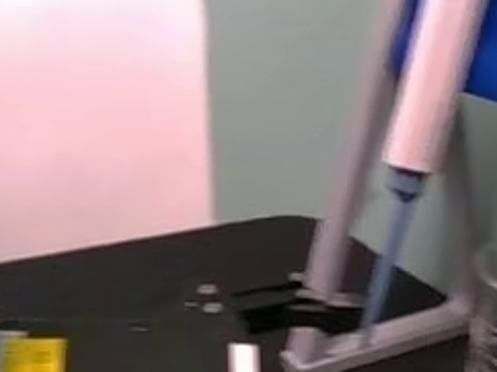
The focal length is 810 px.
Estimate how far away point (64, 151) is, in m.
0.951
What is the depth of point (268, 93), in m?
0.871
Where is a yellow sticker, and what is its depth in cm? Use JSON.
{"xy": [31, 362], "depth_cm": 29.0}
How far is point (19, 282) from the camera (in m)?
0.642
